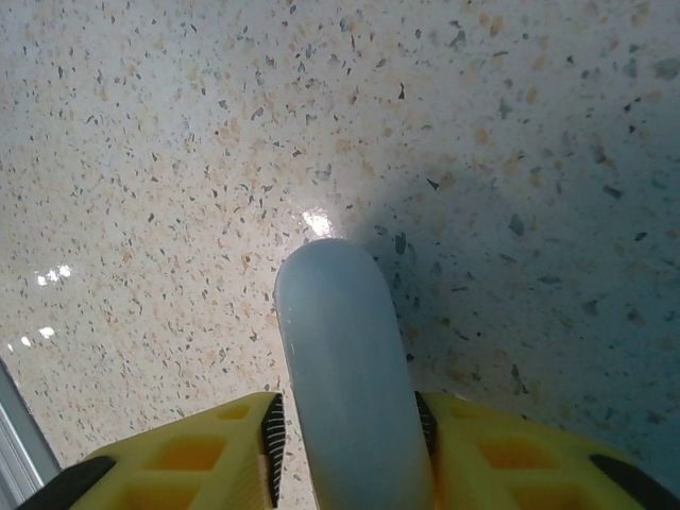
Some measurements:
- the closed white charging case at (349, 351) depth value (cm): 7.1
- the spot at pixel (122, 270) rearward offset from the spot at pixel (403, 426) (cm): 9.3
- proximity winner the spot at pixel (143, 440) vs the spot at pixel (148, 193): spot at pixel (143, 440)
